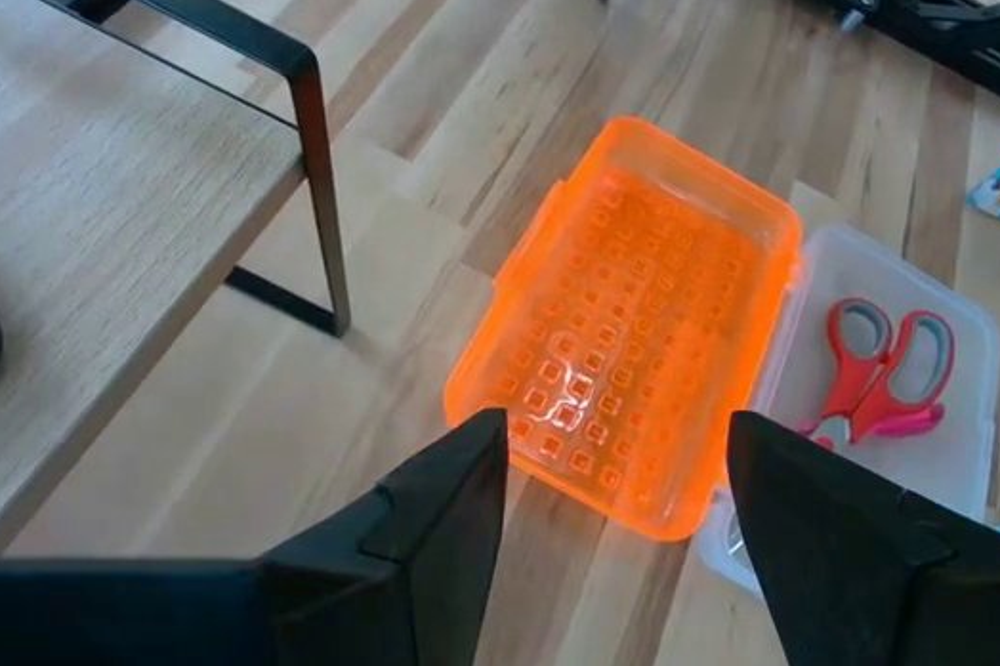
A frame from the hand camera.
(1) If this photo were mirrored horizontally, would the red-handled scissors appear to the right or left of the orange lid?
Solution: left
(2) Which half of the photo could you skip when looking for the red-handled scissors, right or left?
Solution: left
